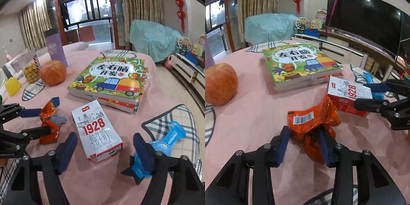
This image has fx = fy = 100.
Point x=288, y=70 sits 17.9 centimetres from the camera.
In this image, the depth of the orange snack wrapper seen at x=313, y=119 is roughly 10.5 centimetres.
Comparing how far the TV cabinet seen at x=346, y=49 and point x=234, y=100 are from the camera, the farther is the TV cabinet seen at x=346, y=49.
Looking at point x=347, y=94 and point x=271, y=68, the one further back is point x=271, y=68.
The z-distance from the camera to point x=226, y=126 is 11.3 centimetres.
The camera's distance to point x=269, y=121 comes out to 13.2 centimetres.
